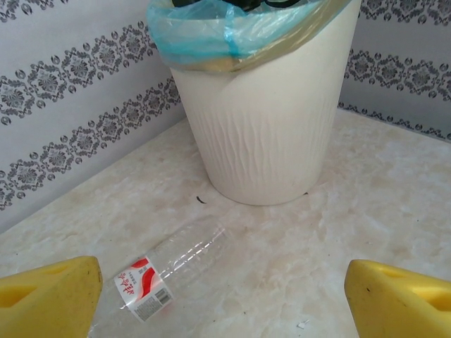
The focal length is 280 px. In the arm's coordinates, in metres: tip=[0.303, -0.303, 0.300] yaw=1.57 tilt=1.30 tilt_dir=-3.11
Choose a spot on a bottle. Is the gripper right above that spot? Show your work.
Bottle: at (144, 288)
Where the gripper would land: below the picture
Gap right in the picture ≈ -0.122 m
Gap up in the picture ≈ 0.106 m
Picture right, in the arm's axes = (cos(yaw), sin(yaw)) = (cos(1.57), sin(1.57)) = (0.001, 1.000)
Picture up, in the arm's axes = (-sin(yaw), cos(yaw)) = (-1.000, 0.001)
Move = gap right × picture right + gap up × picture up = -0.122 × (0.001, 1.000) + 0.106 × (-1.000, 0.001) = (-0.106, -0.122) m
Target = tip + move = (0.303, -0.303) + (-0.106, -0.122) = (0.197, -0.425) m
Distance to move = √((-0.106)² + (-0.122)²) = 0.162 m
Lined up (within 0.02 m)? 0.162 ≥ 0.02, so no
